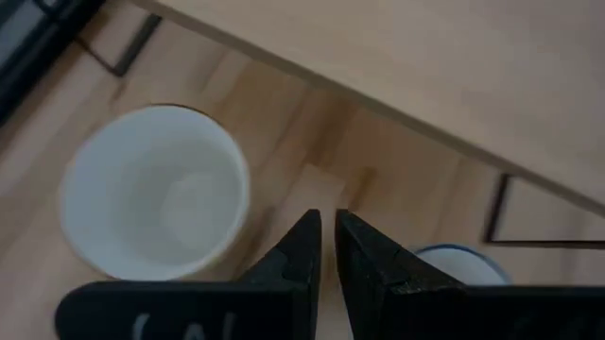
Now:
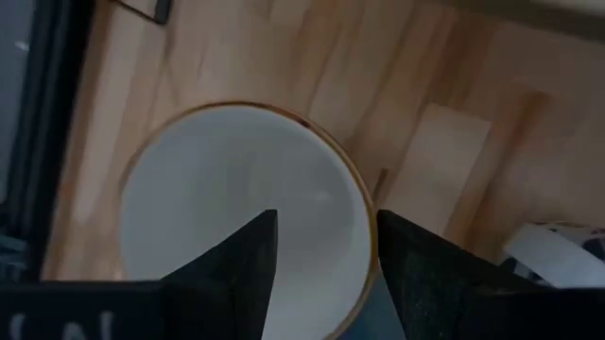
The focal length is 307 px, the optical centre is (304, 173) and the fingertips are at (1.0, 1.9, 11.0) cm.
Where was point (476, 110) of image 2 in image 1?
[336, 172]
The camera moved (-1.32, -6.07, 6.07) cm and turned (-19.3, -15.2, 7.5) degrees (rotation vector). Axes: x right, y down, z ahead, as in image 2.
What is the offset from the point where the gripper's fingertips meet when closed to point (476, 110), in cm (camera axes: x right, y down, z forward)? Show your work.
In image 1: (336, 172)
Lens distortion: small
Corrected for the turn = (336, 172) rotated by (19.3, 15.2, -7.5) degrees = (421, 49)
Shift in y = 49 − 110 = -61 px
Pixels from centre = 49 − 173 = -124 px
Depth = (focal length × move down − pixels from centre × move ahead) ÷ shift = (307 × (-6.07) − (-124) × 6.07) ÷ (-61) = (-1863.49 − (-752.68)) ÷ (-61) = -1110.81 ÷ (-61) = 18.2 cm
Right of the camera = (x − centre x) × depth ÷ focal length = (476 − 304) × 18.2 ÷ 307 = 10.2 cm
Down from the camera = (y − centre y) × depth ÷ focal length = (110 − 173) × 18.2 ÷ 307 = -3.7 cm
Offset = (right, down, depth) − fingertips = (10.2, -3.7, 18.2) − (1.0, 1.9, 11.0) = (9.2, -5.6, 7.2) cm
If I closed now, would that point be between the fingertips? no
